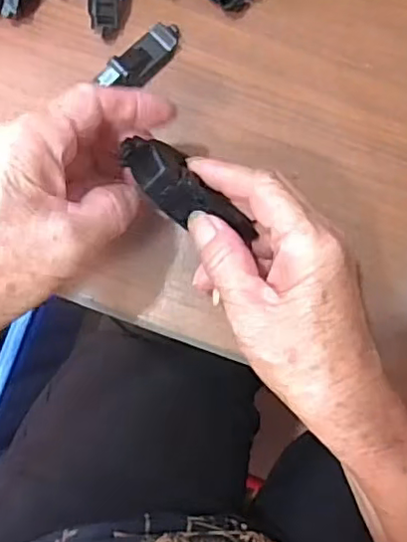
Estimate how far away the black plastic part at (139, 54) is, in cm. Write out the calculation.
Opposite edges: (100, 85), (177, 26)
Physical size ≈ 5.5 cm
Size in the image = √((177 - 100)² + (85 - 26)²) = 97 px
Focal length ≈ 600 px
Distance = focal length · physical size / size in the image = 600 · 5.5 / 97 = 34.0 cm
